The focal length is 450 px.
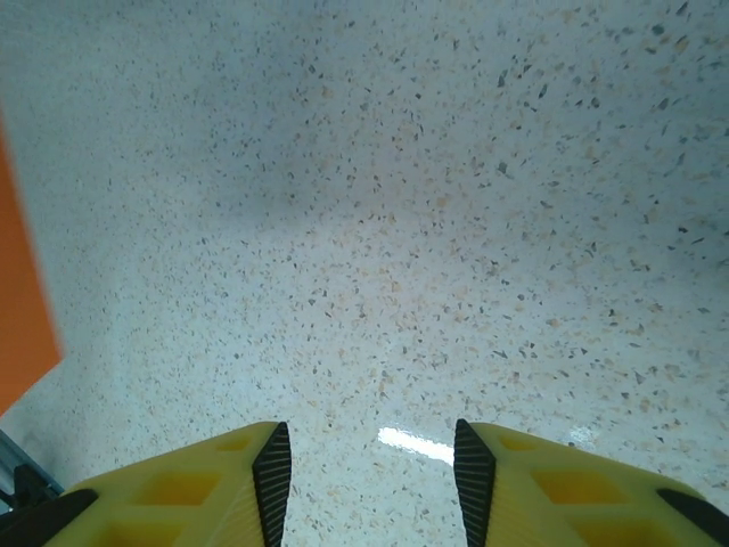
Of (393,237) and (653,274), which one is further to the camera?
(393,237)

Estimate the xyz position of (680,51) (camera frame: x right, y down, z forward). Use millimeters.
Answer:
(92, -66, 129)

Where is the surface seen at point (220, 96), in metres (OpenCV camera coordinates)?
(-0.086, -0.107, 0.261)

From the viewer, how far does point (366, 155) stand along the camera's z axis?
199 millimetres

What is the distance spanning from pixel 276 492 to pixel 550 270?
4.54 inches

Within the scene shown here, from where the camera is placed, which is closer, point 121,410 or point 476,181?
point 476,181

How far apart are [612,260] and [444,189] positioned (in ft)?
0.216

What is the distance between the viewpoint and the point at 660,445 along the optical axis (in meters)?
0.136

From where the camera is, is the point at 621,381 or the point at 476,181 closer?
the point at 621,381

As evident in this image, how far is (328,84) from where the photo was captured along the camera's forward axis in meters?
0.211

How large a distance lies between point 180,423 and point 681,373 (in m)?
0.288

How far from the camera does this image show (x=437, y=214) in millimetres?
179

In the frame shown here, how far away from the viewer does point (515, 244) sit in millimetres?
161

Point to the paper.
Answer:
(19, 308)

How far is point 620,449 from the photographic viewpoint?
0.143 metres

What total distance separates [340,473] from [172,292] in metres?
0.169

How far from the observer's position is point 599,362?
0.478 feet

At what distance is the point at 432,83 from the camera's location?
17.8cm
